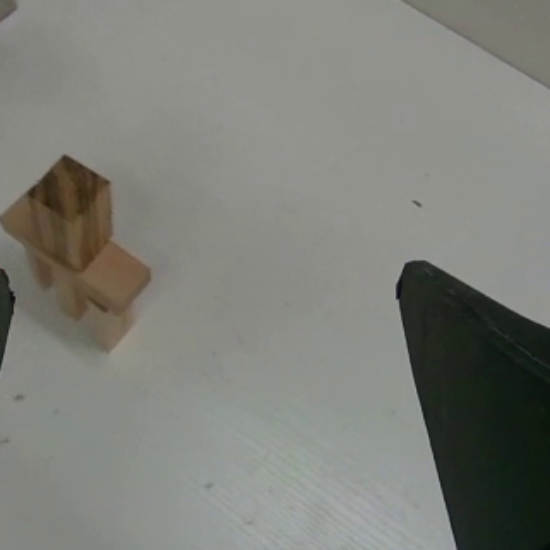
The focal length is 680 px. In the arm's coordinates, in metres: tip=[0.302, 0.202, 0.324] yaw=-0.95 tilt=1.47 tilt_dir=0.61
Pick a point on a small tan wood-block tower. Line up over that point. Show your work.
Small tan wood-block tower: pixel (62, 221)
Where the gripper would land: (158, 509)
Error right in the image ≈ -0.057 m
Error up in the image ≈ 0.106 m
Image right, in the arm's axes = (cos(yaw), sin(yaw)) = (cos(-0.95), sin(-0.95)) = (0.582, -0.813)
Image up, in the arm's axes = (-sin(yaw), cos(yaw)) = (0.813, 0.582)
Move = error right × image right + error up × image up = -0.057 × (0.582, -0.813) + 0.106 × (0.813, 0.582) = (0.053, 0.108) m
New position = tip + move = (0.302, 0.202) + (0.053, 0.108) = (0.355, 0.310) m
Length of the move = √(0.053² + 0.108²) = 0.120 m
Lined up to begin with (within 0.02 m)? 0.120 ≥ 0.02, so no
